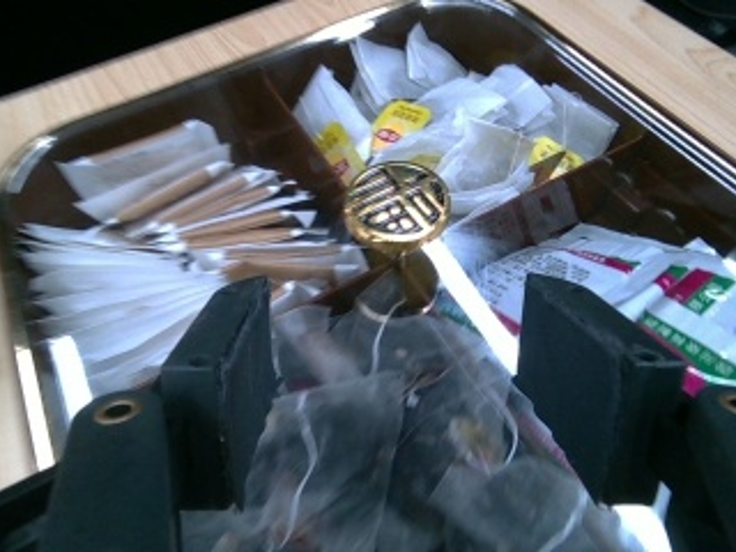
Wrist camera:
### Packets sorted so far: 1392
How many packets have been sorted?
1392 packets

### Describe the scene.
A divided tray with a shiny rim sits on a light wooden table. Its compartments hold stick packets, tea bags with yellow tags, larger printed packets and see-through bags with strings. Two dark gripper jaws reach in from the bottom of the view.

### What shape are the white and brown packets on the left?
They are long, thin sticks.

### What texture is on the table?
Light wood grain

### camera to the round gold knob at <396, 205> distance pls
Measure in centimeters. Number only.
15.7

